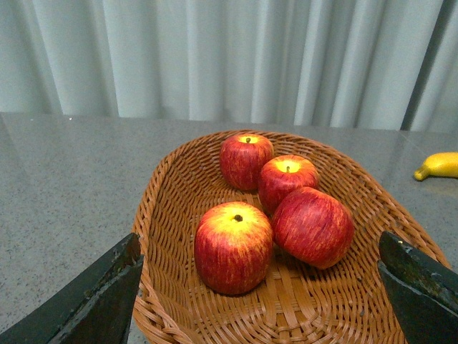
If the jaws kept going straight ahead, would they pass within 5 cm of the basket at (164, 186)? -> no
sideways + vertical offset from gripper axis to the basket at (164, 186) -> 7.7 cm left; 9.2 cm down
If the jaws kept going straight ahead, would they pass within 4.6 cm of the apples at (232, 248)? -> no
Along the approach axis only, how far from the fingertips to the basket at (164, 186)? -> approx. 17.5 cm
